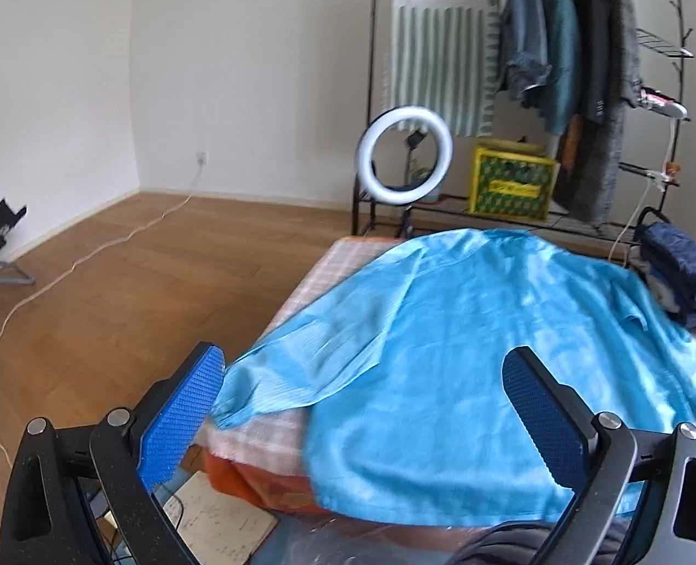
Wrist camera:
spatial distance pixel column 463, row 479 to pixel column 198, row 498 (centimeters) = 52.9
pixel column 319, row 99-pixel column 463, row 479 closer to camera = pixel column 463, row 479
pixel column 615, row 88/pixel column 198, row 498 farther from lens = pixel column 615, row 88
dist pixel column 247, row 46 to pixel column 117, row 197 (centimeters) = 151.4
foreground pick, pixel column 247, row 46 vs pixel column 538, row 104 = pixel column 538, row 104
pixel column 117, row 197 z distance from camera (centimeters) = 211.5
